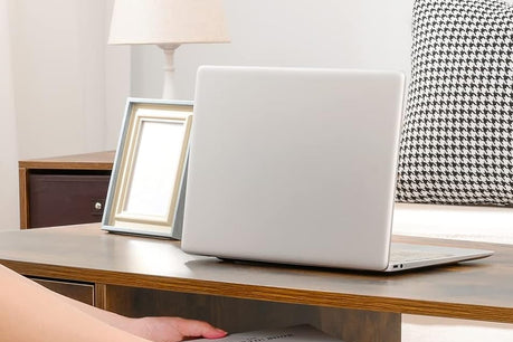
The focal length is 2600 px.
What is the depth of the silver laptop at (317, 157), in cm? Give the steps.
Endpoints: (180, 231), (491, 253)
True size ≈ 34.3 cm
Size in the image = √((491 − 180)² + (253 − 231)²) = 312 px
Distance = focal length × true size ÷ size in the image = 2600 × 34.3 ÷ 312 = 285.8 cm
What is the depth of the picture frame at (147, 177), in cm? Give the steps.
Endpoints: (155, 99), (142, 236)
True size ≈ 17.9 cm
Size in the image = √((155 − 142)² + (236 − 99)²) = 138 px
Distance = focal length × true size ÷ size in the image = 2600 × 17.9 ÷ 138 = 337.2 cm
